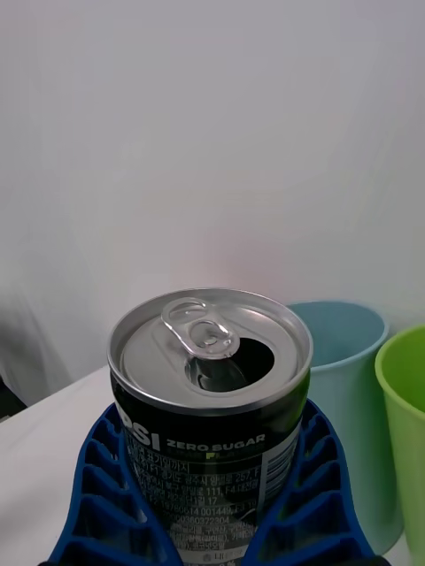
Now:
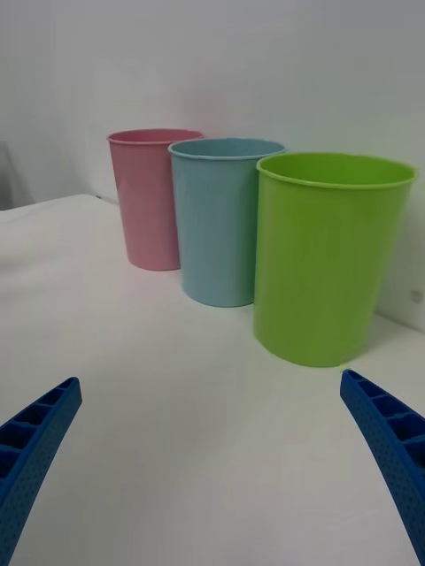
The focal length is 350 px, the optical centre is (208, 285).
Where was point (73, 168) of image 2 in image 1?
[101, 337]
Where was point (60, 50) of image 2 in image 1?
[75, 231]
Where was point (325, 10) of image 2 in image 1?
[388, 149]
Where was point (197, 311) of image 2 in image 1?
out of view
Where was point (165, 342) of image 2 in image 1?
out of view
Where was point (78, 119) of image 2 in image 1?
[100, 291]
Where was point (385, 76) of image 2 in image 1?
out of view
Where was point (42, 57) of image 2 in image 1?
[60, 240]
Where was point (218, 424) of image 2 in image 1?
out of view
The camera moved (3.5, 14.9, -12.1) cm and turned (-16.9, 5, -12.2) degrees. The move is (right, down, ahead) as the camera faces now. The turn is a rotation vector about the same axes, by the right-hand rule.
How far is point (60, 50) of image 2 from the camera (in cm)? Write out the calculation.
Match in image 1: (75, 231)
Lens distortion: too large to triangulate
Depth by eye: about 87.0 cm
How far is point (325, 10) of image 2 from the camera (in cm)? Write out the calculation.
Match in image 1: (388, 149)
Lens distortion: too large to triangulate
Depth by eye: about 41.3 cm
